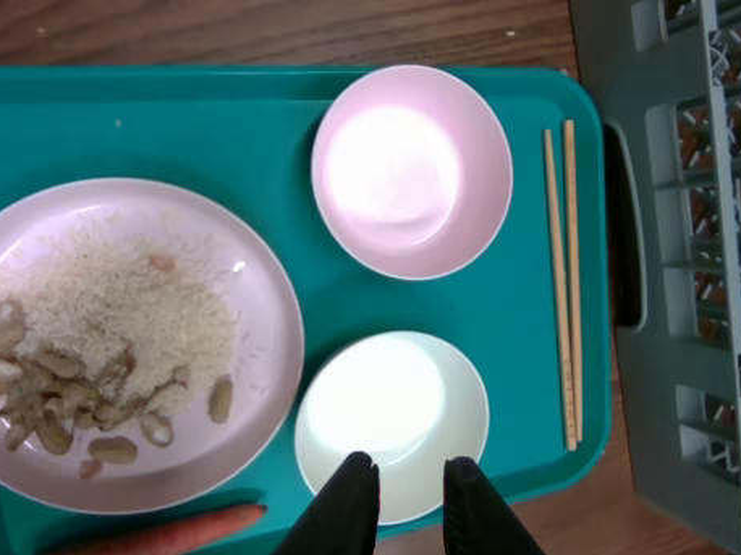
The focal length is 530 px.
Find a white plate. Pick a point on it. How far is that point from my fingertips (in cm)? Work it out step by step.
Where the fingertips would meet: pixel (407, 478), depth ≈ 9.5 cm
White plate: pixel (175, 471), depth ≈ 31.1 cm
Ahead = object depth - fingertip depth = 31.1 - 9.5 = 21.6 cm
Right of the fingertips ≈ -14.0 cm
Down from the fingertips ≈ 7.3 cm
Distance = √(ahead² + right² + down²) = √(21.6² + (-14.0)² + 7.3²) = 26.8 cm
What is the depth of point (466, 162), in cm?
34.0
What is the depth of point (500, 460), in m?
0.392
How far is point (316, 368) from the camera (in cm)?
33.8
